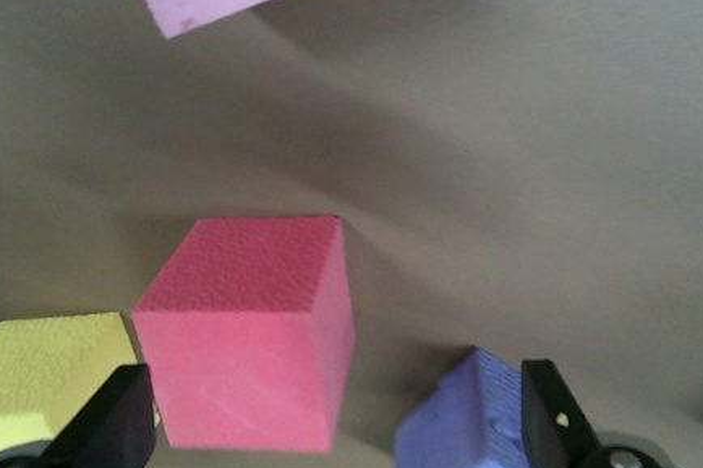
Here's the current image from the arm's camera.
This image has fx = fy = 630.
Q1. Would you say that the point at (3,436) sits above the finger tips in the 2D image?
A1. no

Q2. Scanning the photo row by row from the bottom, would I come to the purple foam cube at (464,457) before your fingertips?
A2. yes

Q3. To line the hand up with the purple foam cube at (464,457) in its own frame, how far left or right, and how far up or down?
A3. 41 mm to the right and 58 mm down

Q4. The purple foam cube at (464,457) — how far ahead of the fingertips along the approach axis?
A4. ~50 mm

